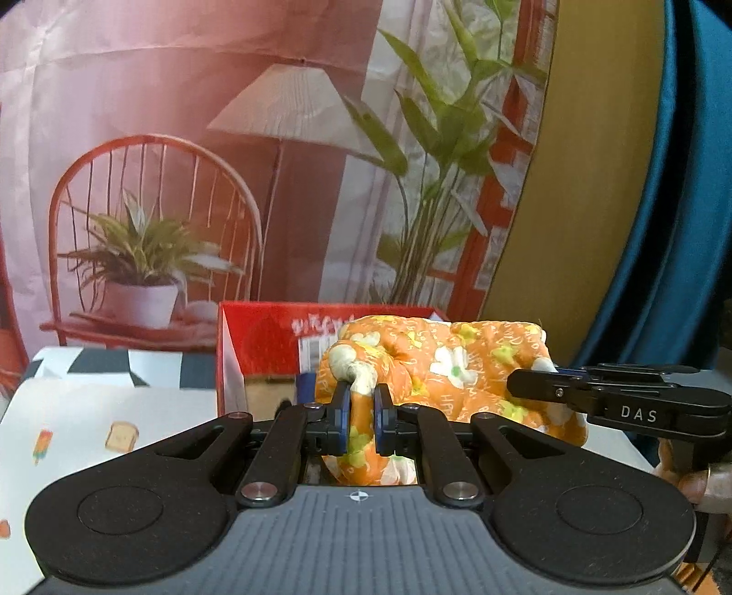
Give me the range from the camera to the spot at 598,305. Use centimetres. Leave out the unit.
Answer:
68.4
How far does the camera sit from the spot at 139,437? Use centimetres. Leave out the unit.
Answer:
32.0
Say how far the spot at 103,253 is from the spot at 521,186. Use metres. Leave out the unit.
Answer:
0.814
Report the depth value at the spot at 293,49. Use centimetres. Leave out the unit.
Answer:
39.7
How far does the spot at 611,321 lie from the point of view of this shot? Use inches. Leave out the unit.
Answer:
25.1
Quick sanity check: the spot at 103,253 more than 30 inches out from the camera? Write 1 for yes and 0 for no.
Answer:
0
